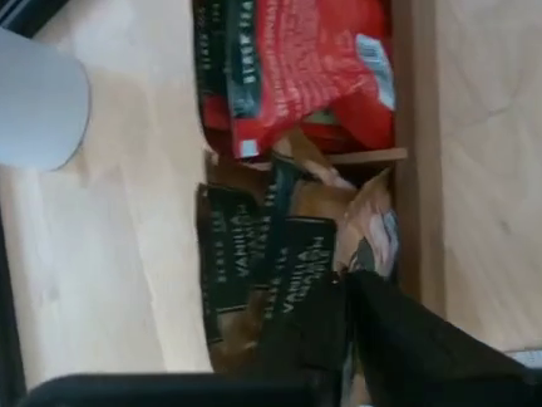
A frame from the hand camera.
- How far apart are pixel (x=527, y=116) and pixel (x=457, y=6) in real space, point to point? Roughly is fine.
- 6cm
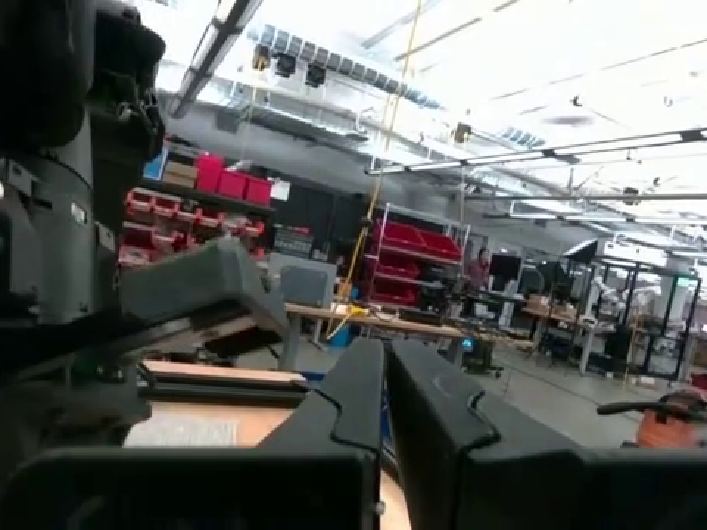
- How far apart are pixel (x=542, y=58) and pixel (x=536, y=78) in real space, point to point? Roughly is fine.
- 29cm
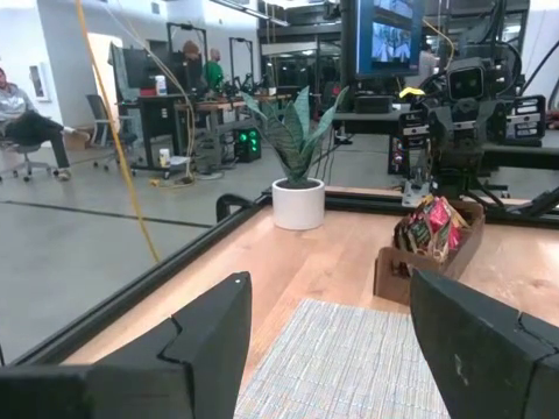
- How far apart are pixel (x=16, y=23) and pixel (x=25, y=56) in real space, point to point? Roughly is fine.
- 38cm
